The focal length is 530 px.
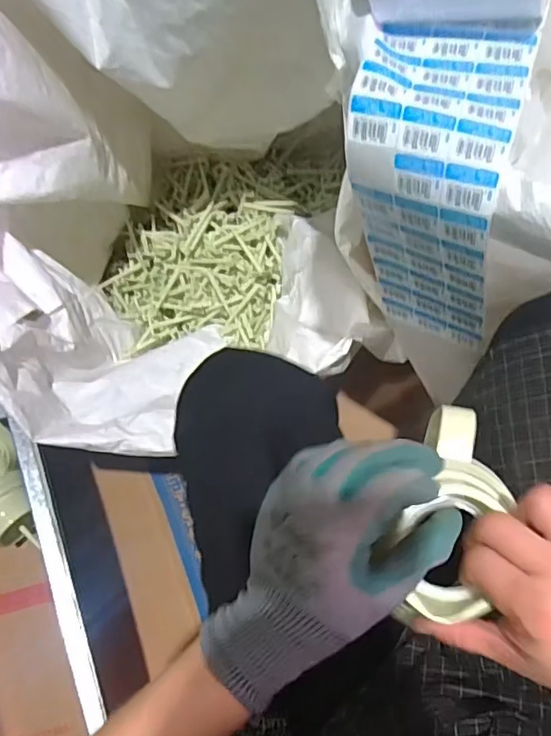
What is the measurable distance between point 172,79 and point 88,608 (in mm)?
766

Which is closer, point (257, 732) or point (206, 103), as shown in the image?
point (257, 732)

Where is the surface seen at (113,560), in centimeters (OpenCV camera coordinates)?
(-27.8, 34.5, 92.2)

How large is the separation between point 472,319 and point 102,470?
73.9cm

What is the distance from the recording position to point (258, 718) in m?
0.37

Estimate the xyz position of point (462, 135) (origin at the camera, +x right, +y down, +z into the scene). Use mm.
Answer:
(123, -141, 368)

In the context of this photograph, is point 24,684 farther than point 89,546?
No

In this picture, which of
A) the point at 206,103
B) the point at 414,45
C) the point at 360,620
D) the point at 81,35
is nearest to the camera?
the point at 360,620

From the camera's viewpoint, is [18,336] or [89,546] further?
[89,546]

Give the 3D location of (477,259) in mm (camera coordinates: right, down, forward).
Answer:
(151, -74, 401)

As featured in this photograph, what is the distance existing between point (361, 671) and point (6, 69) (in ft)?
2.50

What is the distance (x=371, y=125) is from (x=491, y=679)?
409mm

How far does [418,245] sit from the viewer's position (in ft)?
1.43

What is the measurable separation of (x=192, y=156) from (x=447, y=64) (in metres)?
0.81

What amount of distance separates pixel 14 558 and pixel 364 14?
91.9 cm

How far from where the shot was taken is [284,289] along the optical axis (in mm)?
955

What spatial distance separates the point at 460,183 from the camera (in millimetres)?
371

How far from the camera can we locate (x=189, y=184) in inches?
45.08

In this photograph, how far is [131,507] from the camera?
0.98 meters

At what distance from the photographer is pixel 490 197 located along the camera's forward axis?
1.191 ft

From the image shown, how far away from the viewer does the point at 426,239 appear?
42.2 cm

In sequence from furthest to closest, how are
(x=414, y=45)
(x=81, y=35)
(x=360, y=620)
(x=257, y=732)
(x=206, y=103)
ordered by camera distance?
(x=206, y=103) → (x=81, y=35) → (x=414, y=45) → (x=257, y=732) → (x=360, y=620)

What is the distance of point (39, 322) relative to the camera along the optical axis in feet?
2.74
